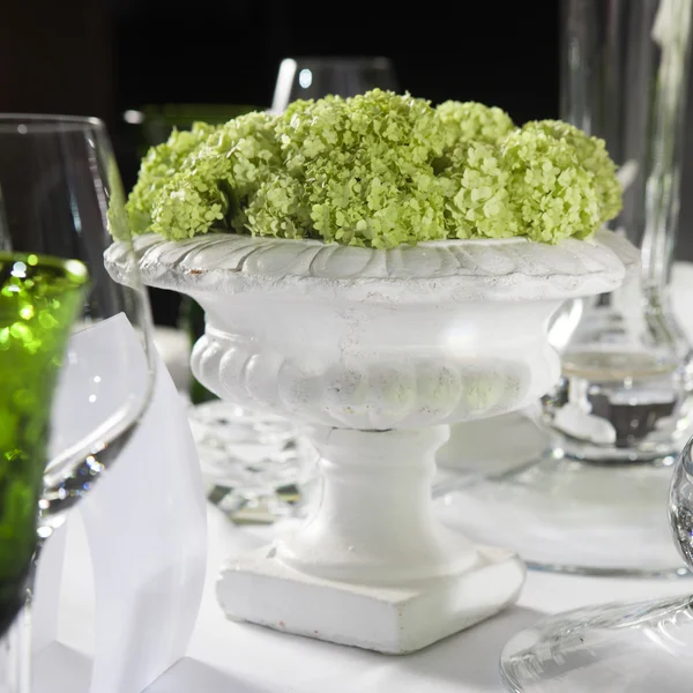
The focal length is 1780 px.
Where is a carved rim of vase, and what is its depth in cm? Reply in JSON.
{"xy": [382, 266], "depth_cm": 64.9}
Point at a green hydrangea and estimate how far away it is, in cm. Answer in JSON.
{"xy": [377, 176], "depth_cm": 66.8}
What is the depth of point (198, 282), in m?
0.669
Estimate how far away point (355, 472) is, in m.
0.729
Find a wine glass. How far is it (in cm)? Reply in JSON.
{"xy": [330, 77], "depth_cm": 100.7}
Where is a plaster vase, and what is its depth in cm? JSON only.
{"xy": [374, 407], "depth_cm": 68.4}
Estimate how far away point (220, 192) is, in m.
0.700
